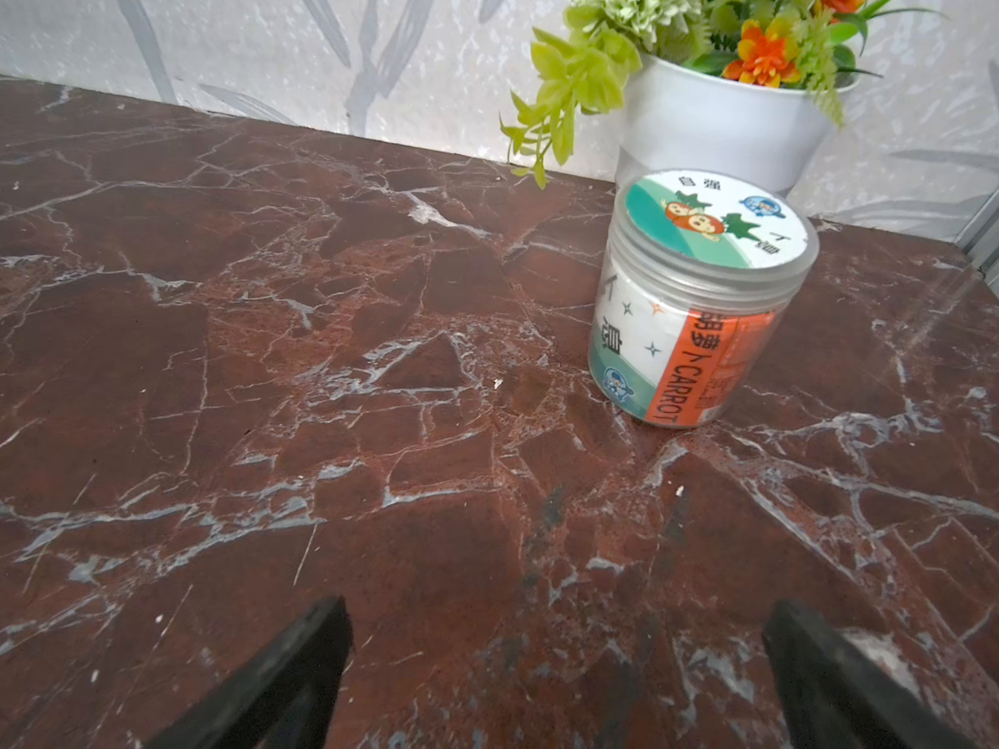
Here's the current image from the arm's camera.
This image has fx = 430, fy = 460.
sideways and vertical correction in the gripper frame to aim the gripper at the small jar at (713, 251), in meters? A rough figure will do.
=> right: 0.06 m and up: 0.05 m
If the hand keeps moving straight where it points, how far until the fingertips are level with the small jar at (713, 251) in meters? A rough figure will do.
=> 0.10 m
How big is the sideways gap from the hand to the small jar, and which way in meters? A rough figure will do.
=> right: 0.06 m
